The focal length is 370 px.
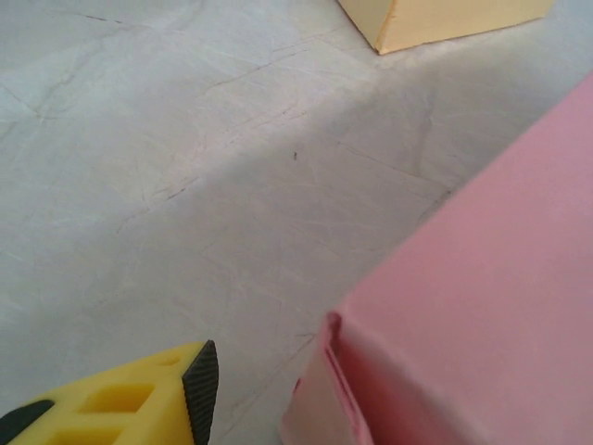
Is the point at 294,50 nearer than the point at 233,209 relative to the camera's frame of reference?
No

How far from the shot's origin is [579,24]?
0.26 meters

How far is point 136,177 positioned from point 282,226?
0.212 ft

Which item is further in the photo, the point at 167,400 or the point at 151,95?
the point at 151,95

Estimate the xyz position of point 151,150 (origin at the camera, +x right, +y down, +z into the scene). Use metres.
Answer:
(-0.061, -0.032, 0.159)

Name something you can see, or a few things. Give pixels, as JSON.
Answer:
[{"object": "box", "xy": [482, 278]}]

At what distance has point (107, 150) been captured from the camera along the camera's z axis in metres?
0.16

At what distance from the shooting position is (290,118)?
7.07 inches

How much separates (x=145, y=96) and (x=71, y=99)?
1.27 inches

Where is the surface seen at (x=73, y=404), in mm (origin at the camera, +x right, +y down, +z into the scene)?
(-37, 31, 61)

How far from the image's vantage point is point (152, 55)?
7.24 inches

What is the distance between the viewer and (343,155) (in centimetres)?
17.5

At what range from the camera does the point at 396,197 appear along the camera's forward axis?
0.554 ft

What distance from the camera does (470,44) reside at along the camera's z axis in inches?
9.06

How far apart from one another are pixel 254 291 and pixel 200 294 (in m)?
0.02

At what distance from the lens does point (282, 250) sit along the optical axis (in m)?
0.15

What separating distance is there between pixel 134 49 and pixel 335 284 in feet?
0.50

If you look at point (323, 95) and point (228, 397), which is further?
point (323, 95)
